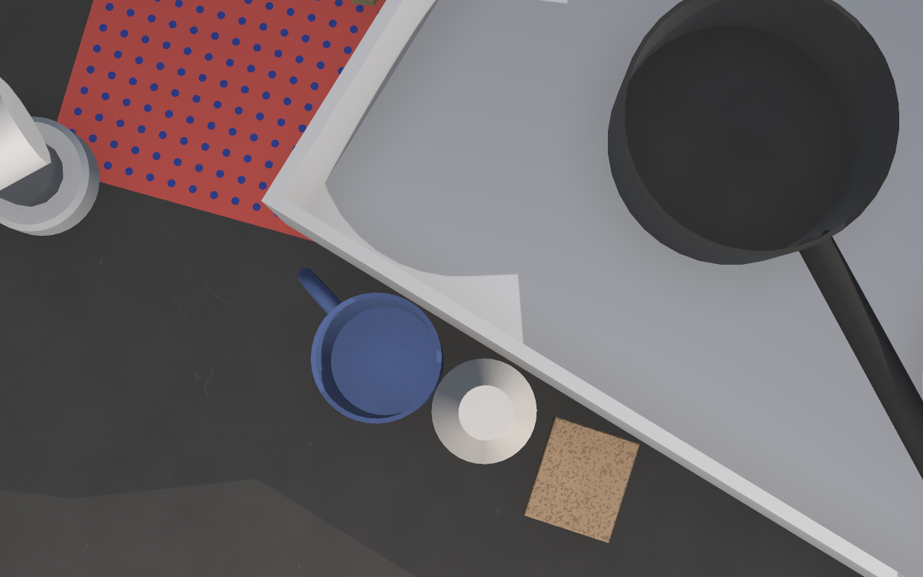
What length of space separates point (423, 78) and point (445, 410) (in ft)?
0.849

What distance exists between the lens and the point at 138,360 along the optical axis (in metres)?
0.955

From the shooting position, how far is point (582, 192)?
3.146ft

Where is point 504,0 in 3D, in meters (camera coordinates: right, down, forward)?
(0.029, -0.195, 0.968)

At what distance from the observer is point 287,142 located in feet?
3.162

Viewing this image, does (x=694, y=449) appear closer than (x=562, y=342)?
Yes

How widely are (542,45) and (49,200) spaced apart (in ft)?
1.121

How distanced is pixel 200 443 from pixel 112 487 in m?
0.065

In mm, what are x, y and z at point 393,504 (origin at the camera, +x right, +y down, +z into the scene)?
(-45, 143, 949)

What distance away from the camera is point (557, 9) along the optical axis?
0.967 metres

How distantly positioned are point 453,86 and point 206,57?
168 mm

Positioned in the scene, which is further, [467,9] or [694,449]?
[467,9]

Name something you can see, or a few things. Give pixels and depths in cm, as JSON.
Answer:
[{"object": "pot", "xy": [766, 153], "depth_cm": 95.7}, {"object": "box", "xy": [580, 479], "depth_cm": 92.8}]

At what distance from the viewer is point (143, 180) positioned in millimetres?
962

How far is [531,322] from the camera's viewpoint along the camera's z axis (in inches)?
37.51

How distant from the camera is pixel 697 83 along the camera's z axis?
3.150 ft

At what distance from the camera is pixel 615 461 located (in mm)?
929

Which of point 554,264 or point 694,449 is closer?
point 694,449
